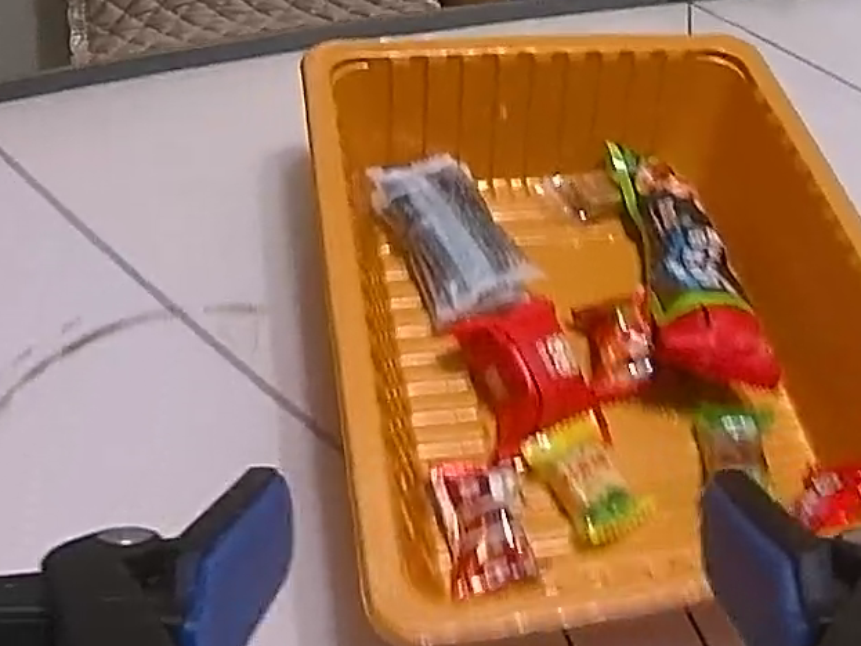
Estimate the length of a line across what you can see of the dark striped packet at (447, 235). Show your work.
Actual size ≈ 4.1 cm
Endpoints: (407, 257), (491, 212)
Size in the image = sqrt((491 - 407)^2 + (257 - 212)^2) = 95 px
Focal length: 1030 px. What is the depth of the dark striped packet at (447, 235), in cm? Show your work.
Depth = focal length * actual size / size in the image = 1030 * 4.1 / 95 = 44.5 cm
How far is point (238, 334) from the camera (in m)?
0.413
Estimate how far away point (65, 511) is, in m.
0.345
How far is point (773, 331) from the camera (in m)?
0.437
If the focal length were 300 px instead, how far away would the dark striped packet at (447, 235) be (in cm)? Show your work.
Depth = focal length * actual size / size in the image = 300 * 4.1 / 95 = 12.9 cm
